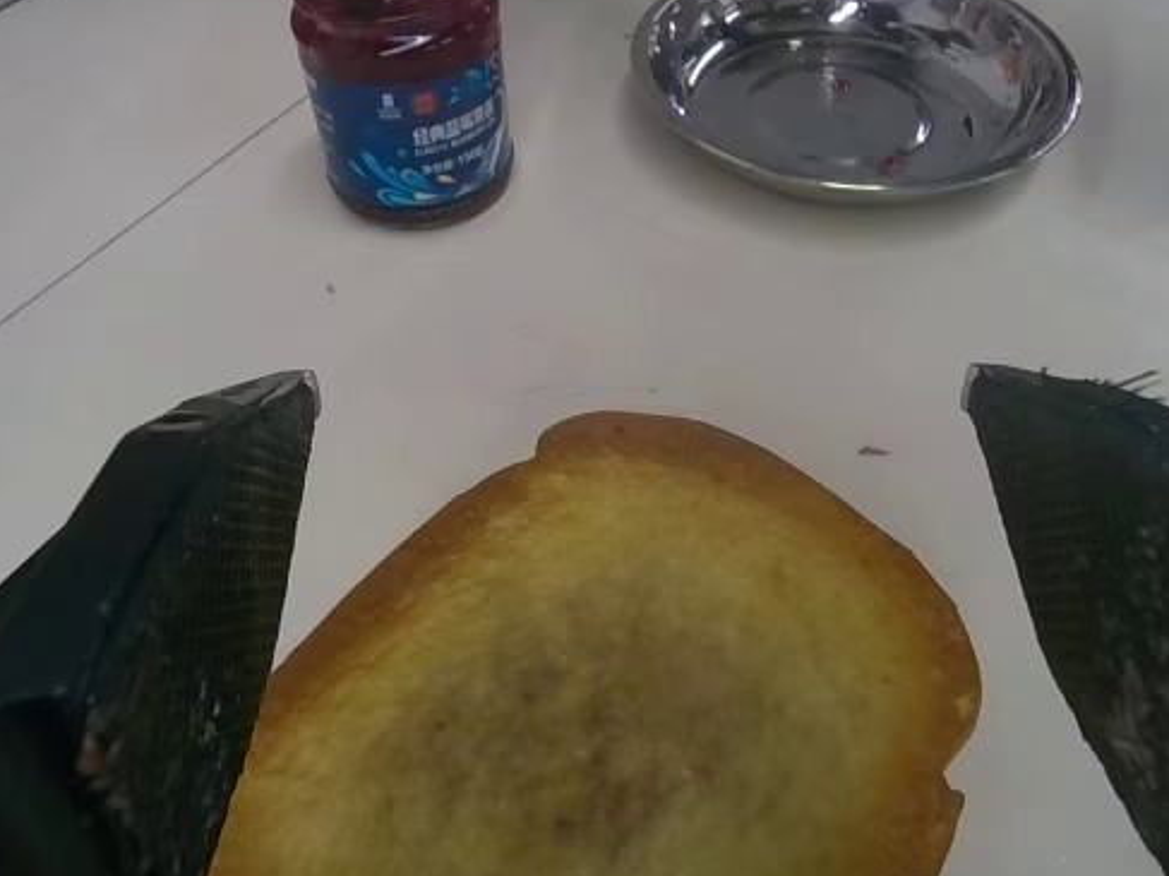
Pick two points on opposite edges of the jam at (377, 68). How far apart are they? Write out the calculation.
Actual span ≈ 5.3 cm
Edges: (307, 77), (500, 53)
Apparent span = √((500 - 307)² + (77 - 53)²) = 194 px
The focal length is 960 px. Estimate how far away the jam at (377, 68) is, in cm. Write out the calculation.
Depth = focal length × actual span / apparent span = 960 × 5.3 / 194 = 26.2 cm
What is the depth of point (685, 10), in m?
0.334
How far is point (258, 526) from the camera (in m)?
0.083
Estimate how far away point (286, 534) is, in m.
0.091
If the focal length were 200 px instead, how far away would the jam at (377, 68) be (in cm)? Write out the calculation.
Depth = focal length × actual span / apparent span = 200 × 5.3 / 194 = 5.5 cm
